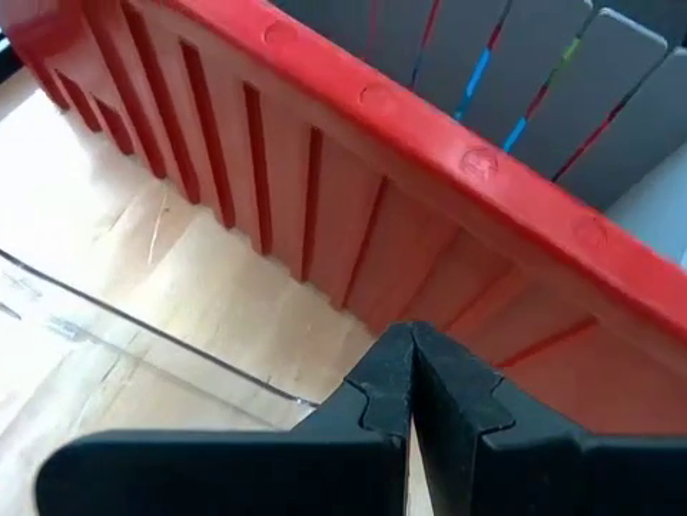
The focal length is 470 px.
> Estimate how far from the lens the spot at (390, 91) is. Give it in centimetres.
around 13.1 cm
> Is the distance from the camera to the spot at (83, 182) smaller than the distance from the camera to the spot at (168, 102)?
no
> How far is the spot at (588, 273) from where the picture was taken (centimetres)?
around 11.5 cm
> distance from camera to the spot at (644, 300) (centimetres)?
around 11.2 cm
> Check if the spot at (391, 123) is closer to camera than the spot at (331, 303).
yes
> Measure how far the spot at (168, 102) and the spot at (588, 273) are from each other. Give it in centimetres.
around 19.9 cm
